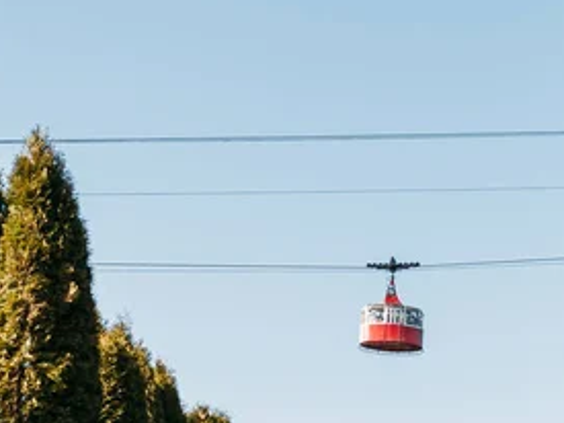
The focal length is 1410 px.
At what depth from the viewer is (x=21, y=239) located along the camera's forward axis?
1729 centimetres

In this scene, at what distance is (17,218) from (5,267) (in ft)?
2.06

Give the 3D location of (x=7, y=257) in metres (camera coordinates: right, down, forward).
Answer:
(-3.41, 0.57, 17.37)

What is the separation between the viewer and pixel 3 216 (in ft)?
64.5

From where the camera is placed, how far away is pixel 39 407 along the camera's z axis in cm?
1668

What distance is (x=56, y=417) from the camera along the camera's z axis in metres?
16.7

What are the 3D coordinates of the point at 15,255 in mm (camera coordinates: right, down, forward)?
(-3285, 545, 17252)

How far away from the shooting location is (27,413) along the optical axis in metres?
16.7

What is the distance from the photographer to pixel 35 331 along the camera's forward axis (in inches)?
664

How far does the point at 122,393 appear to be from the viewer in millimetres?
21841

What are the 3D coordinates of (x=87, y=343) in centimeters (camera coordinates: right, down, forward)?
(-238, 162, 1719)

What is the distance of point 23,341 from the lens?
16.8 meters

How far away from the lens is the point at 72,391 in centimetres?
1687
